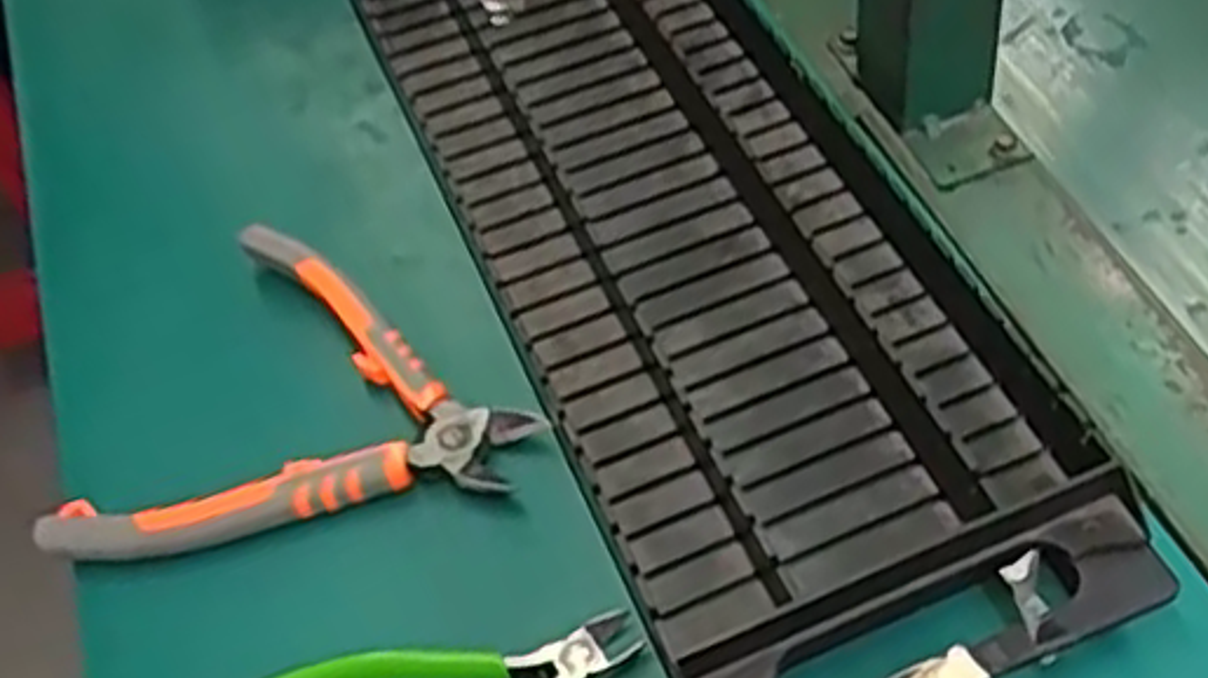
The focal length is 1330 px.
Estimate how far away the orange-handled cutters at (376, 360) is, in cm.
42.8
